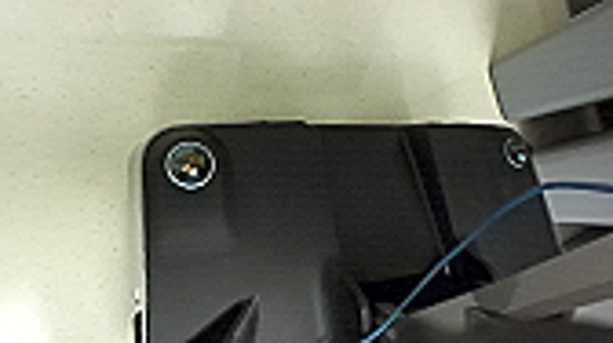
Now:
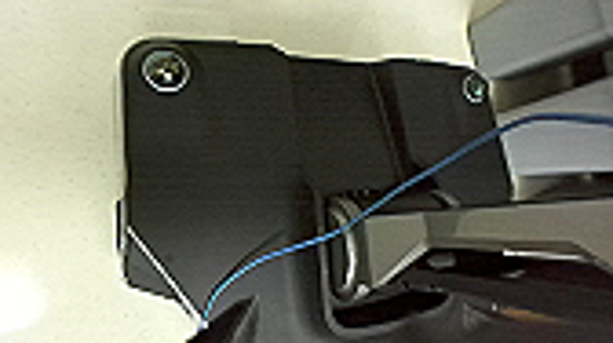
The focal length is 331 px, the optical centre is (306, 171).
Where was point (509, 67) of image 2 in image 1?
[534, 110]
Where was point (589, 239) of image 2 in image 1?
out of view
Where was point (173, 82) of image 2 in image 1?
[198, 176]
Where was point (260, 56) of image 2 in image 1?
[292, 134]
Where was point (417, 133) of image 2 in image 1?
[460, 207]
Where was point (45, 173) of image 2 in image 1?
[53, 251]
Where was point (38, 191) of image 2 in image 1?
[45, 272]
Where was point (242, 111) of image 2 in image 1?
[273, 201]
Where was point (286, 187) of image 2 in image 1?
[325, 289]
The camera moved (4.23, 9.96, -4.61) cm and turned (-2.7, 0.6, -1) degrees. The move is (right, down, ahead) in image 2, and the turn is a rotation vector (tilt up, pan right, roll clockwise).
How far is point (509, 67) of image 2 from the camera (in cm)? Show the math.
Same point in image 1: (534, 110)
Lens distortion: small
With the camera's turn undone = (534, 110) rotated by (2.7, -0.6, 1) degrees = (532, 98)
Disparity in y = 98 - 67 = 31 px
Pixels from centre = 98 - 171 = -73 px
Depth = (focal length * move down - pixels from centre * move ahead) / disparity = (331 * 9.96 - (-73) * (-4.61)) / 31 = (3296.76 - 336.53) / 31 = 2960.23 / 31 = 95.5 cm
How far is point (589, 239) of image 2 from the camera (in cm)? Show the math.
Same point in image 1: out of view, so can't triangulate
Estimated depth: about 19.7 cm
